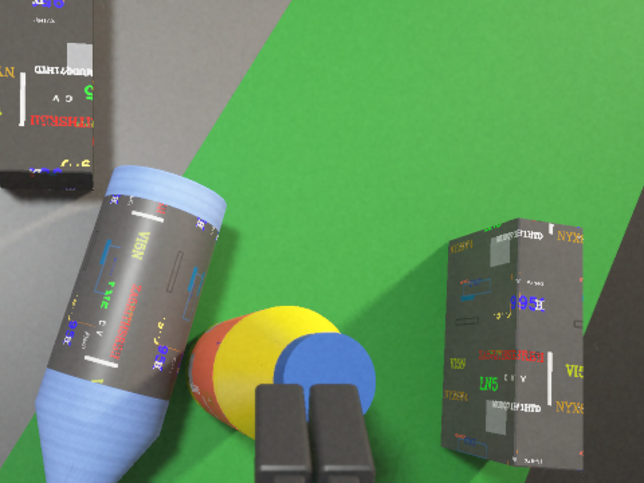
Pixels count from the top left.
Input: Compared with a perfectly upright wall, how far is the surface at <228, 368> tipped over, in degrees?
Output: 23
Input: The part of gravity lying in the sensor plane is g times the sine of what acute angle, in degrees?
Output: 21
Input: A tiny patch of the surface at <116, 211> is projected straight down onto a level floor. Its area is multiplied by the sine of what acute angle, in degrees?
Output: 43
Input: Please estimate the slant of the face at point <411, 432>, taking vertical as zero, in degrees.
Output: 90
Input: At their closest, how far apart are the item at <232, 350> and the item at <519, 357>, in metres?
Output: 0.096
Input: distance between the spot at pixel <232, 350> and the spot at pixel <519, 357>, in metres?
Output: 0.155
